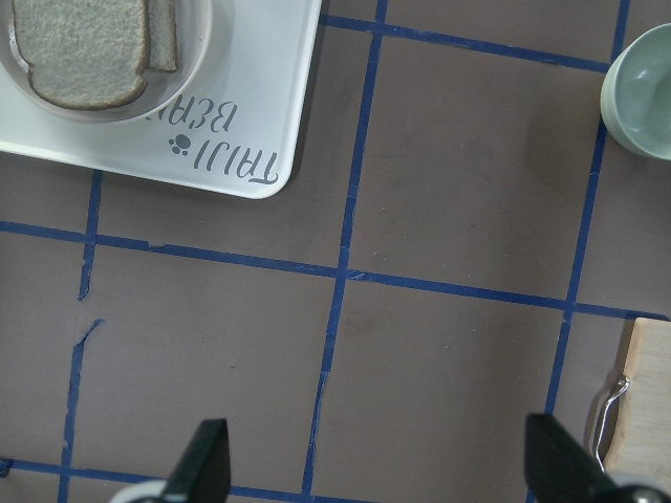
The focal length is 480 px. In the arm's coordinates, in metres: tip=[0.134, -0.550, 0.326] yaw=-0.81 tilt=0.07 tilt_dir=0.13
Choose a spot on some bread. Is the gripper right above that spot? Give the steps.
Bread: pixel (85, 52)
Going straight down, the gripper lands at: (337, 298)
Error right in the picture ≈ -0.219 m
Error up in the picture ≈ 0.225 m
Picture right, in the arm's axes = (cos(yaw), sin(yaw)) = (cos(-0.81), sin(-0.81)) = (0.689, -0.724)
Picture up, in the arm's axes = (-sin(yaw), cos(yaw)) = (0.724, 0.689)
Move = error right × picture right + error up × picture up = -0.219 × (0.689, -0.724) + 0.225 × (0.724, 0.689) = (0.012, 0.314) m
Goal = tip + move = (0.134, -0.550) + (0.012, 0.314) = (0.146, -0.236) m
Length of the move = √(0.012² + 0.314²) = 0.314 m
Lined up (within 0.02 m)? 0.314 ≥ 0.02, so no
